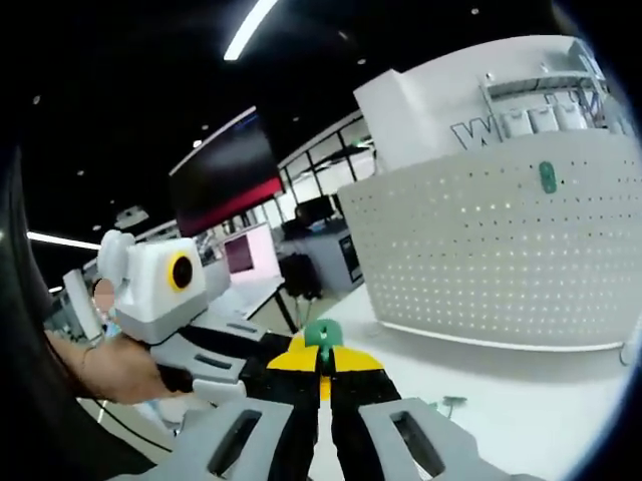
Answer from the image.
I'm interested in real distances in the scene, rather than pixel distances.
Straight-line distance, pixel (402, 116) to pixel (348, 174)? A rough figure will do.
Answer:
Looks like 197cm.
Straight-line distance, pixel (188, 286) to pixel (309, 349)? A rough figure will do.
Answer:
Looks like 10cm.
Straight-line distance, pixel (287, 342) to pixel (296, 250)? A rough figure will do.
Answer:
Looks like 281cm.
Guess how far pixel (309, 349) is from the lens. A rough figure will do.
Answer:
About 10cm from the camera.
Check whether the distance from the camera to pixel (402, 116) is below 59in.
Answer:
no
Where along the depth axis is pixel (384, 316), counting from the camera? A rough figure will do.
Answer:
51cm, roughly.
